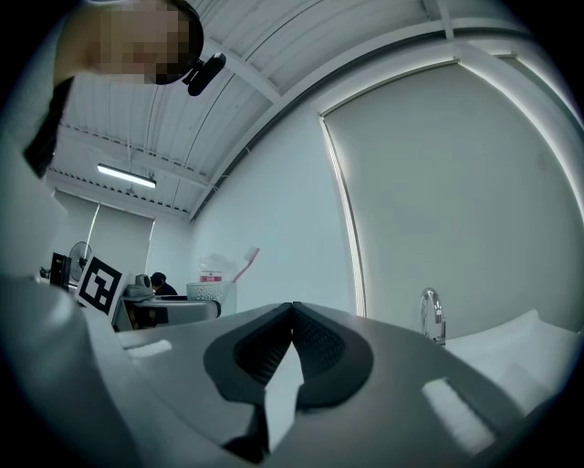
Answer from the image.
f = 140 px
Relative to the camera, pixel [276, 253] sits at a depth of 0.85 m.
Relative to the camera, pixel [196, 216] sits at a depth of 3.17 m.
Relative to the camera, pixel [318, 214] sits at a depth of 0.70 m.
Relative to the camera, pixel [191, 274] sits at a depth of 2.51 m.
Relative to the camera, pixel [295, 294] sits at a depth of 0.69 m.
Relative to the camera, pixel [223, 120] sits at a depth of 1.30 m.
